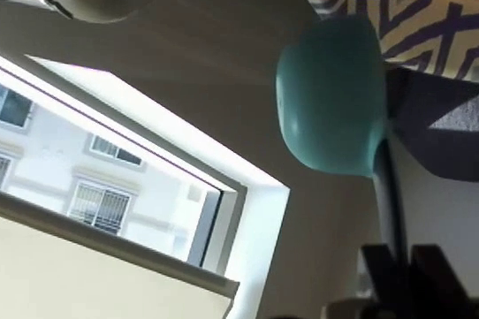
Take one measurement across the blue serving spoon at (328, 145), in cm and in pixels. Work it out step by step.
Actual size ≈ 3.1 cm
Opposite edges: (290, 151), (388, 138)
Size in the image = √((388 - 290)² + (151 - 138)²) = 99 px
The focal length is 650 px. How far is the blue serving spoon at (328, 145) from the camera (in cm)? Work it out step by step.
Distance = focal length × actual size / size in the image = 650 × 3.1 / 99 = 20.4 cm
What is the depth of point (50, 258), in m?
1.368
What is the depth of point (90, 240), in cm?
143.5
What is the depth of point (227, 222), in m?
1.914
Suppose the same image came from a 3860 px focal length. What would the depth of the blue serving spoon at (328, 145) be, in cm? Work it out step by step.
Distance = focal length × actual size / size in the image = 3860 × 3.1 / 99 = 120.9 cm
